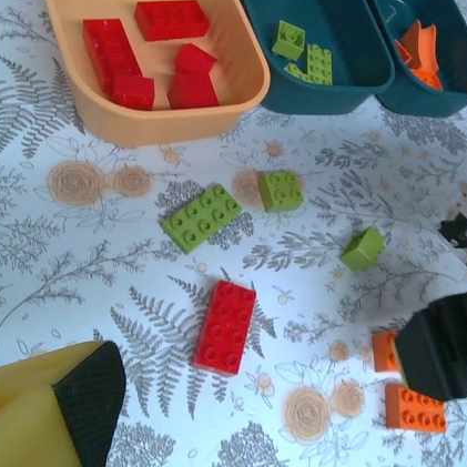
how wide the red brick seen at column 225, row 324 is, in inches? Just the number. 1.4
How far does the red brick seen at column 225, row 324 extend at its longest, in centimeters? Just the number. 6.4
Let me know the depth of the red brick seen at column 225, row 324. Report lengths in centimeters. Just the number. 31.5
